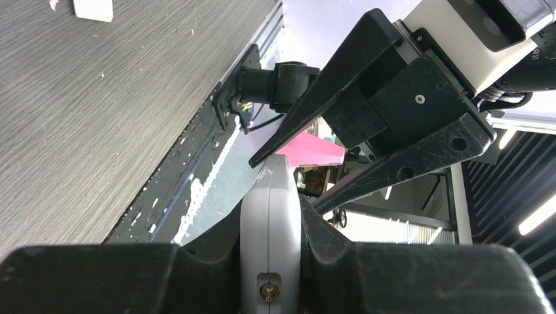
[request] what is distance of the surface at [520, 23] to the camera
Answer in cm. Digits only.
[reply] 11.5
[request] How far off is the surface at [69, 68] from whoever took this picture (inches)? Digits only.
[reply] 8.9
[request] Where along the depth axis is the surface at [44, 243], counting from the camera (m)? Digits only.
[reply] 0.228
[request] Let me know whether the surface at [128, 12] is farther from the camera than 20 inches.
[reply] Nope.
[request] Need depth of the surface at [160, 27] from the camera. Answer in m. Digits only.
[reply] 0.319
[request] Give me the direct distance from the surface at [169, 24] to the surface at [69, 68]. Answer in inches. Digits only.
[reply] 5.5
